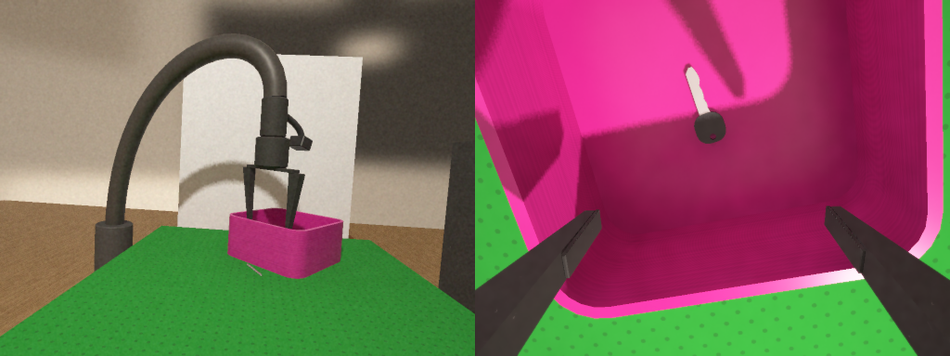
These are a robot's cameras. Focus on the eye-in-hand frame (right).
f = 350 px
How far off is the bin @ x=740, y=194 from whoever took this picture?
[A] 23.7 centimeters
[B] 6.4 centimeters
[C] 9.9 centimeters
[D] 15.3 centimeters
A
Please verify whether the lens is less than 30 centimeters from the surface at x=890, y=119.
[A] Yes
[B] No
A
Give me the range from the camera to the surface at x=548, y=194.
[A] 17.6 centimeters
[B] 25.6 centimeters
A
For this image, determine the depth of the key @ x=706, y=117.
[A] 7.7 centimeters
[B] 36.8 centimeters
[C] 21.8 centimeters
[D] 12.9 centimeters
C
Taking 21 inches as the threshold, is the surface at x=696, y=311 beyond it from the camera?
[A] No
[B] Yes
A
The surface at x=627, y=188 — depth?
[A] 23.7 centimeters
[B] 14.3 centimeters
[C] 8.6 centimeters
A
